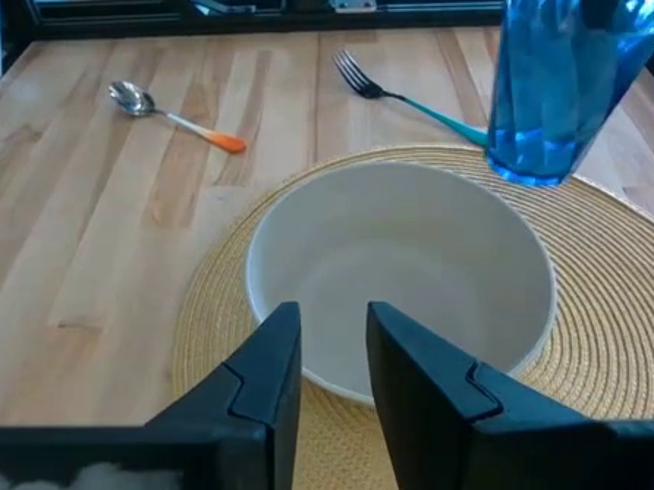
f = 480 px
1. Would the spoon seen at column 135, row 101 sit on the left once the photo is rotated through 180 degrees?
No.
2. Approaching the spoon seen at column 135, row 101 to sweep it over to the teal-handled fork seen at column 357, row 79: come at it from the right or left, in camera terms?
Left.
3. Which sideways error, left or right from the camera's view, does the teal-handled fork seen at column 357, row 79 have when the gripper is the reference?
Right.
